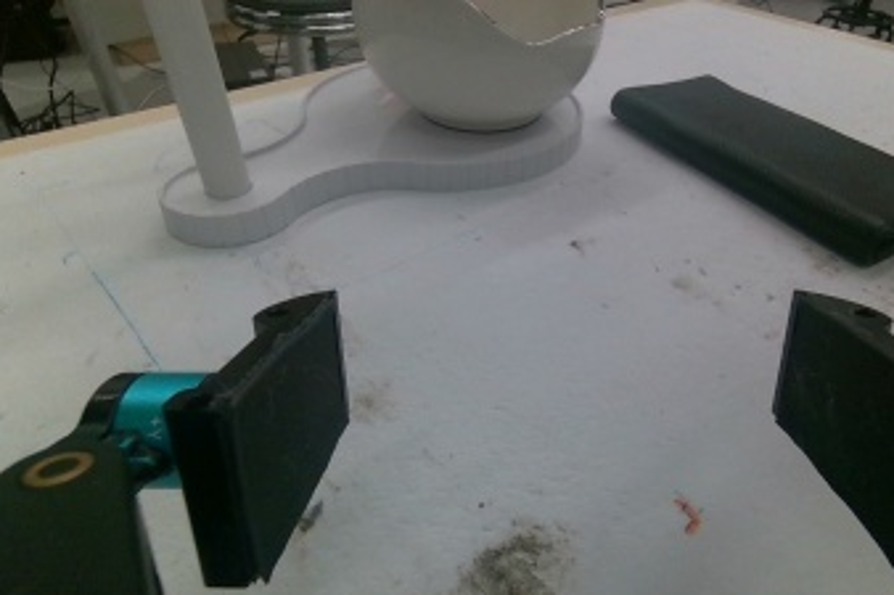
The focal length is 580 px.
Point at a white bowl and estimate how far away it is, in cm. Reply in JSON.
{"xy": [480, 59], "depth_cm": 27.4}
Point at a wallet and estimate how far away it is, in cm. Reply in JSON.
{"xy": [855, 197], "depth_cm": 28.1}
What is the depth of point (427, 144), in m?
0.312
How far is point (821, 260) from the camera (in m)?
0.274
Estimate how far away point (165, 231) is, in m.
0.261
